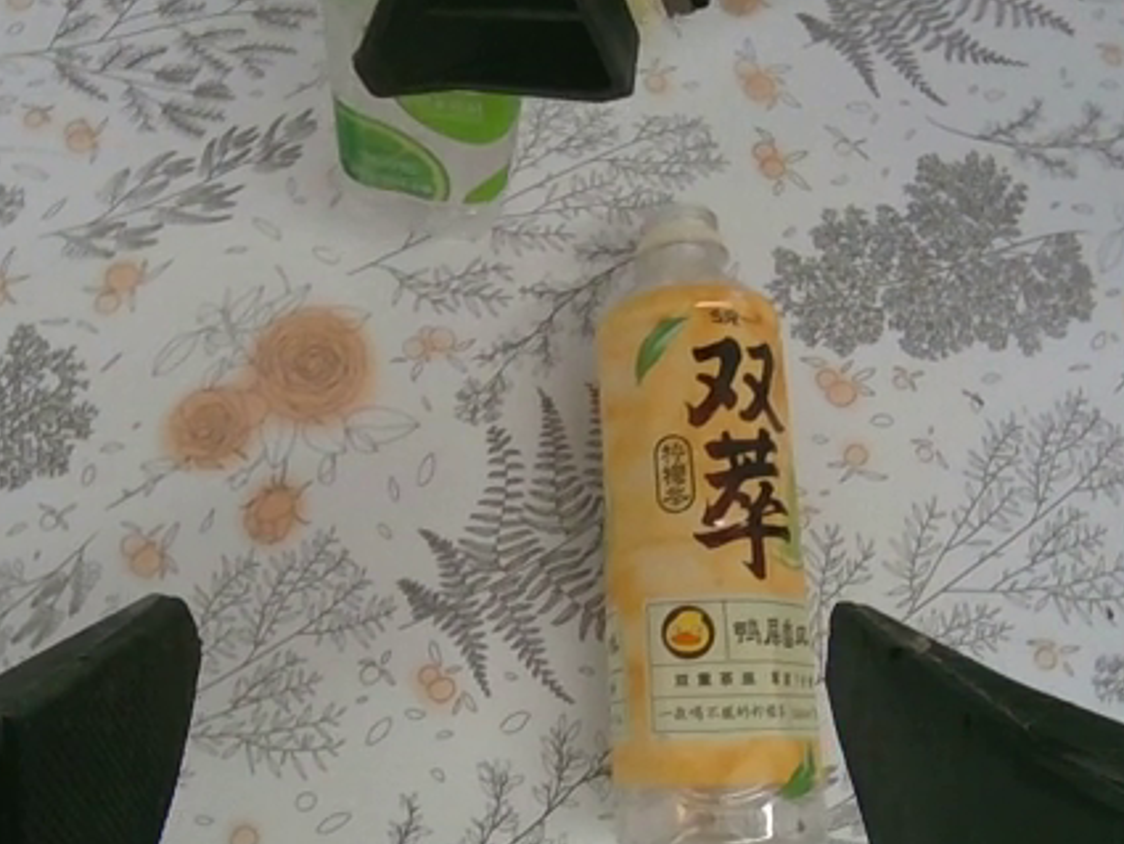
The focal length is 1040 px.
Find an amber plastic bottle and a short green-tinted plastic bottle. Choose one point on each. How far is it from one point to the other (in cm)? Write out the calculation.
Amber plastic bottle: pixel (720, 570), depth ~ 30.2 cm
Short green-tinted plastic bottle: pixel (416, 130), depth ~ 32.7 cm
Gap in the image plane ~ 16.4 cm
Depth gap = 32.7 - 30.2 = 2.5 cm
Distance = sqrt(gap in the image plane**2 + depth gap**2) = sqrt(16.4**2 + 2.5**2) = 16.6 cm
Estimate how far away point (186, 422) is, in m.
0.37
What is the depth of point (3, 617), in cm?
34.5
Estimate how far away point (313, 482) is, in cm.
36.4
